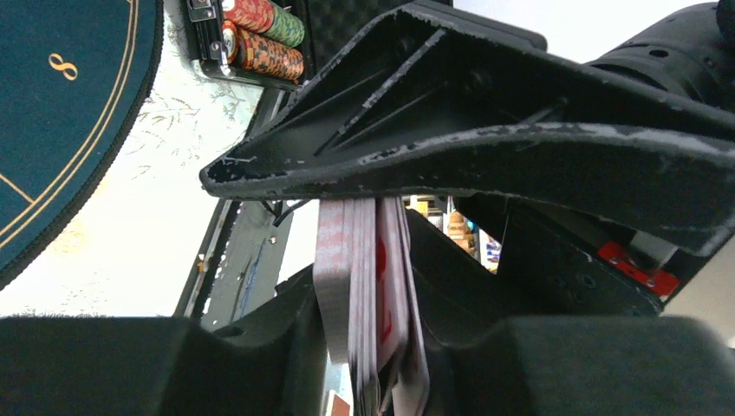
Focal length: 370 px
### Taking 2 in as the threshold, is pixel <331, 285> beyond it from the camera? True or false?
True

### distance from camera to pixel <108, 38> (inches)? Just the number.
10.3

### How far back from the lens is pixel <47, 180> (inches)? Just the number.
8.6

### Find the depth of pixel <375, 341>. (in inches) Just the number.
3.5

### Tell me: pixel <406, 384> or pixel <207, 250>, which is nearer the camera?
pixel <406, 384>

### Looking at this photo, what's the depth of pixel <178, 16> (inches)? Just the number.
13.1

